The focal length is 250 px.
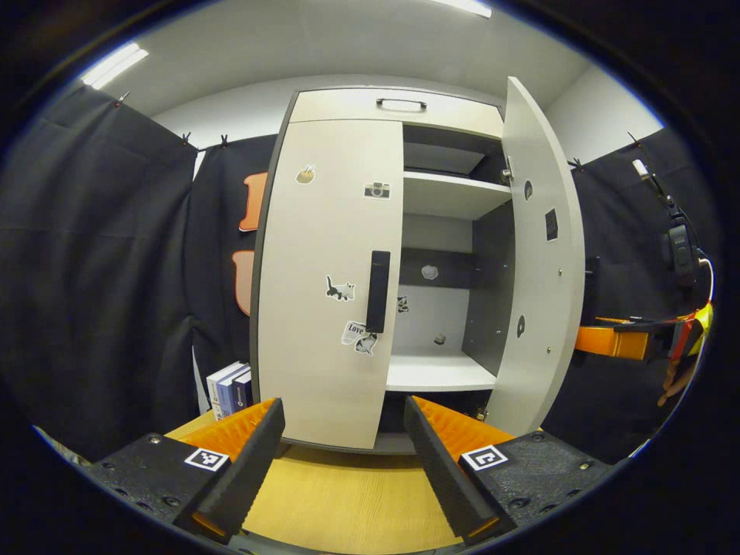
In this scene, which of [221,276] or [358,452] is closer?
[358,452]

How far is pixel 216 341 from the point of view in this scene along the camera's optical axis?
93.4cm

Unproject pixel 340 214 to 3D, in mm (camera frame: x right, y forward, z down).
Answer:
(-52, 426, -128)

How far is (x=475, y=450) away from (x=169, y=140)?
1.382m

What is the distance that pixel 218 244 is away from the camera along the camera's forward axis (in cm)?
94.5

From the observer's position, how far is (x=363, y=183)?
0.426m

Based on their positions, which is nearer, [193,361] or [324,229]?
[324,229]

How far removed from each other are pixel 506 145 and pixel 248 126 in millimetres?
1205

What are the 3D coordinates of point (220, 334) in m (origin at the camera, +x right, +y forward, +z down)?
(-0.676, 0.945, 0.299)

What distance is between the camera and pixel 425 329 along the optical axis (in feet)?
2.360

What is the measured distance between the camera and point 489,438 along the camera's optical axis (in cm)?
8.2

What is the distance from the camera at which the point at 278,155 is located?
431 millimetres

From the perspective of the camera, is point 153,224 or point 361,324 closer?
point 361,324

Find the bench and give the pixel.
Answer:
[348, 501]

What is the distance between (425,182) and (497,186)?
0.504 feet

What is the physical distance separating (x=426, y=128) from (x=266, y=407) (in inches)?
23.56

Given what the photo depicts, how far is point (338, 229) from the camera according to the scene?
425 mm

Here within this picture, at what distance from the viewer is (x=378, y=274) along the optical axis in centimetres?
38.8
